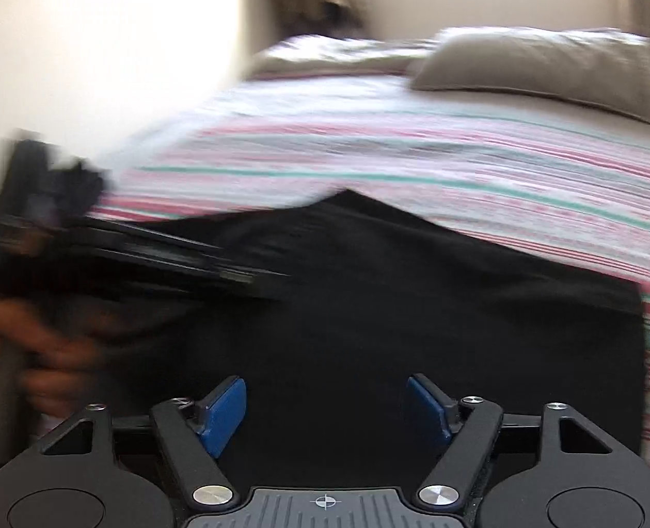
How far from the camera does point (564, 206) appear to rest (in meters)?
0.343

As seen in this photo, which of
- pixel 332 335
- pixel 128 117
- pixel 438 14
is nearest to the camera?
pixel 332 335

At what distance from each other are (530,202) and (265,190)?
1.011ft

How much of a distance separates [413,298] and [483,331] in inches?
2.07

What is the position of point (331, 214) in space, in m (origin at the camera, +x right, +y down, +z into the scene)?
(0.005, -0.044, 0.344)

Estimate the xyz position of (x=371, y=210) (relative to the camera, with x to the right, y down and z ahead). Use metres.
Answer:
(0.043, -0.050, 0.356)

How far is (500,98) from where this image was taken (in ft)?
2.324

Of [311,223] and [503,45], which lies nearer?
[311,223]

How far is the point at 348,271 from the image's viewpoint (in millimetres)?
283

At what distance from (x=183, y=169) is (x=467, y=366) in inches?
21.99

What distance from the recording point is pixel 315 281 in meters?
0.281

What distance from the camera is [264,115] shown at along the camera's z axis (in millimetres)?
787

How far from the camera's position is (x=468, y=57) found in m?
0.751

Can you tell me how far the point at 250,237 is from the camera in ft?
1.127

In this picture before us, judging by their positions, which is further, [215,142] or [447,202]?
[215,142]

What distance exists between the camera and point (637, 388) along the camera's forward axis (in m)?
0.165

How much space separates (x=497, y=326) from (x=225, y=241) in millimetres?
243
